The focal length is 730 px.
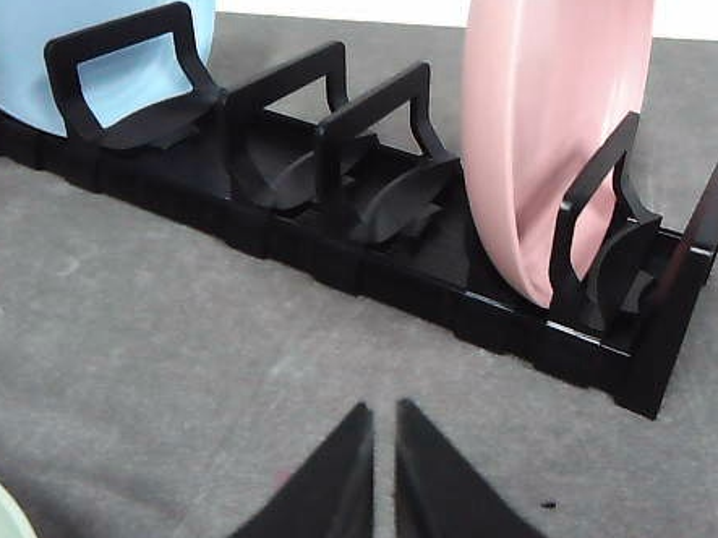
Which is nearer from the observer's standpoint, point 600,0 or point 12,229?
point 600,0

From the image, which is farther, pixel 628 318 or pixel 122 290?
pixel 122 290

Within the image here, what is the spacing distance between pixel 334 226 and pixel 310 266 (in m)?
0.024

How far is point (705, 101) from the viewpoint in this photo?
0.552 meters

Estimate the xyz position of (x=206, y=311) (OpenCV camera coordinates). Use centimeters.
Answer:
(-6.7, 1.9, 32.8)

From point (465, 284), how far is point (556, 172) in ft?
0.263

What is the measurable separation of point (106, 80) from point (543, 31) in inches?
10.10

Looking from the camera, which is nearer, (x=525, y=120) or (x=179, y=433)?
(x=179, y=433)

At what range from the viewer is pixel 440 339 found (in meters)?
0.318

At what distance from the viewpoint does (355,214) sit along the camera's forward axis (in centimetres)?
34.6

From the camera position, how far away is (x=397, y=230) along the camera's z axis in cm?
35.8

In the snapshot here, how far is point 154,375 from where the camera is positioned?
295 mm

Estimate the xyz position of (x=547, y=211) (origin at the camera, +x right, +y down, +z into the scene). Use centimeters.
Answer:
(8.4, -2.6, 32.4)

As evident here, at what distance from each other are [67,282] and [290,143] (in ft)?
0.545

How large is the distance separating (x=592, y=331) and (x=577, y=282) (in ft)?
0.066

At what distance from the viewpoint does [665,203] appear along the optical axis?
421 millimetres

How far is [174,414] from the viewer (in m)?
0.278

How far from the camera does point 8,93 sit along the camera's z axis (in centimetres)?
39.2

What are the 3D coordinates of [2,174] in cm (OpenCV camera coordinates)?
(-20.1, -5.4, 42.1)

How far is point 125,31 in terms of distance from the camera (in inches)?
16.38

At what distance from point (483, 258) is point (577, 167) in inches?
3.17

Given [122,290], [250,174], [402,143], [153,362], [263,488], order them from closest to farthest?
[263,488]
[153,362]
[122,290]
[250,174]
[402,143]

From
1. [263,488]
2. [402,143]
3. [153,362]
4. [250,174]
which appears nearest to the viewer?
[263,488]
